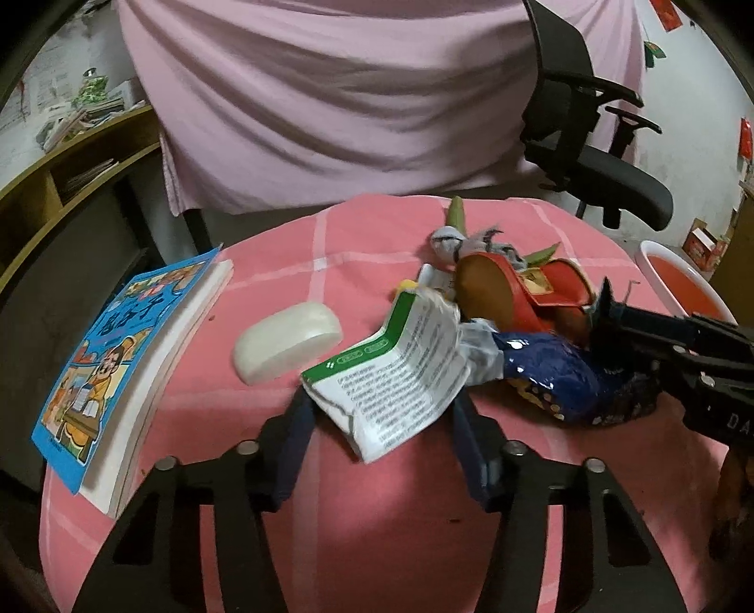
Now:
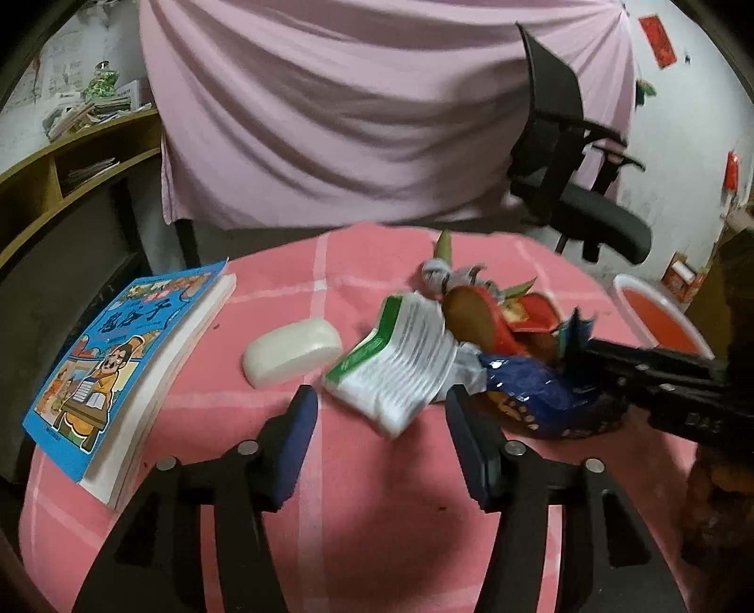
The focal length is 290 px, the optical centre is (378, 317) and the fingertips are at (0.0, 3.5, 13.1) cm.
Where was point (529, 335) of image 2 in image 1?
[555, 310]
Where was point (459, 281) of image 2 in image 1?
[472, 247]
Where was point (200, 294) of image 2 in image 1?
[191, 286]
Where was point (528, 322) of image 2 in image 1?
[553, 295]
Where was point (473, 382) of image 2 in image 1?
[489, 366]
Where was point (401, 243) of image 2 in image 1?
[409, 213]
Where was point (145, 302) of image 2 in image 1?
[141, 300]
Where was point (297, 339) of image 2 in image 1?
[289, 326]
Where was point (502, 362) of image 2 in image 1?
[522, 343]
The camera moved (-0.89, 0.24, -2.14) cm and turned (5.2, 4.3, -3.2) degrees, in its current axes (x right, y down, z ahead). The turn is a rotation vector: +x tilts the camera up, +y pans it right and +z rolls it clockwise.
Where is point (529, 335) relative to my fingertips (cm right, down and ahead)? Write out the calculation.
In image 1: (555, 310)
Lens distortion: too large to triangulate
Estimated depth ≈ 14.9 cm
Right of the camera ≈ 8.6 cm
Down from the camera ≈ 1.0 cm
From the fingertips = (right, down, depth) − fingertips = (8.6, 1.0, 14.9) − (0.0, 3.5, 13.1) = (8.6, -2.5, 1.8) cm
Between the fingers? no
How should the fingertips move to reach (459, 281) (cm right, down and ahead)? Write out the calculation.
In image 1: (472, 247)
Lens distortion: small
With the camera's turn undone = (472, 247) rotated by (-5.2, -4.3, 3.2) degrees = (450, 280)
Disparity in x = 450 − 459 = -9 px, too small to triangulate
Estimated depth ≈ 16.6 cm
Right of the camera ≈ 4.8 cm
Down from the camera ≈ -2.2 cm
From the fingertips = (right, down, depth) − fingertips = (4.8, -2.2, 16.6) − (0.0, 3.5, 13.1) = (4.8, -5.7, 3.5) cm
Between the fingers? no
